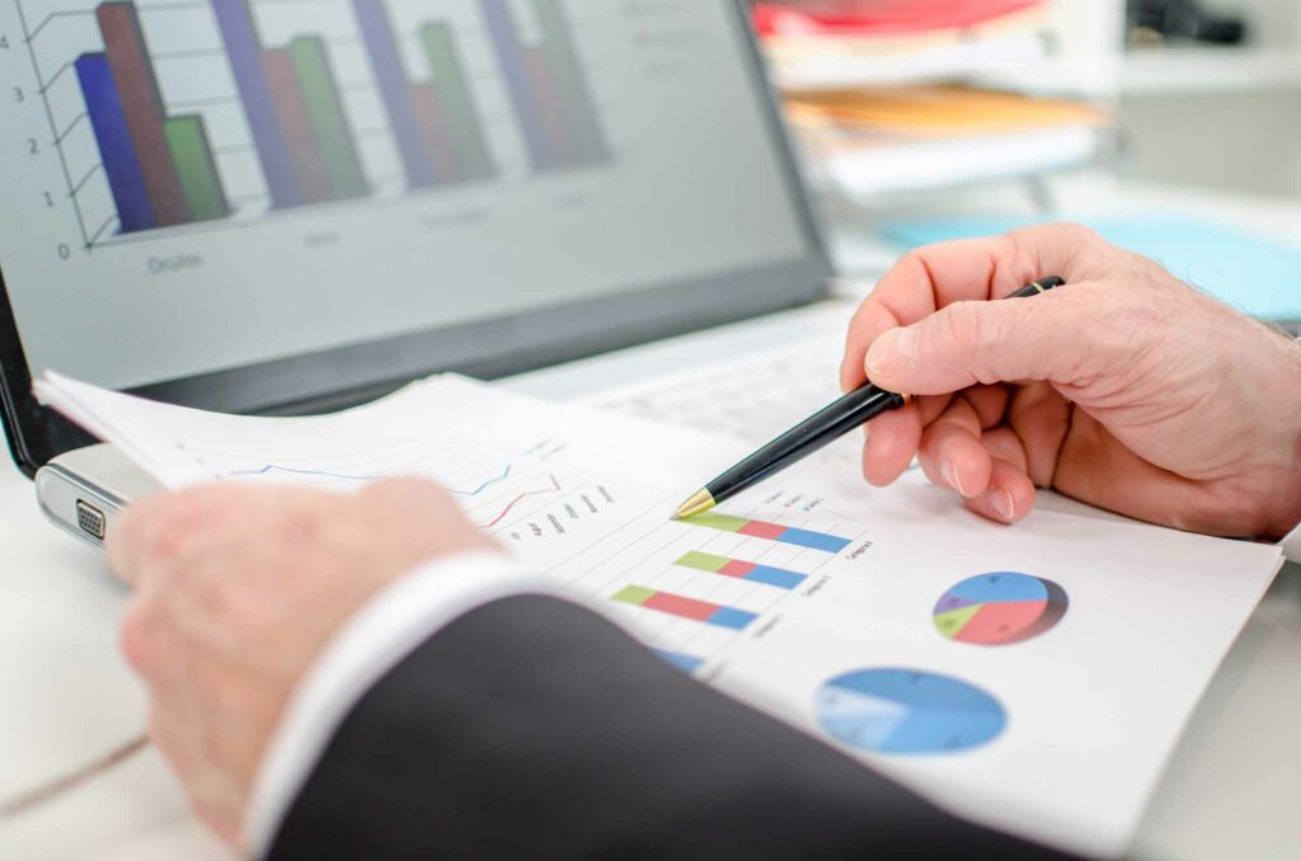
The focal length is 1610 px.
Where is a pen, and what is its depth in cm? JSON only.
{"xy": [816, 432], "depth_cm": 44.7}
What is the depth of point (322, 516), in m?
0.34
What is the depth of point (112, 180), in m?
0.50
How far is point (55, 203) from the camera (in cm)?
48.9
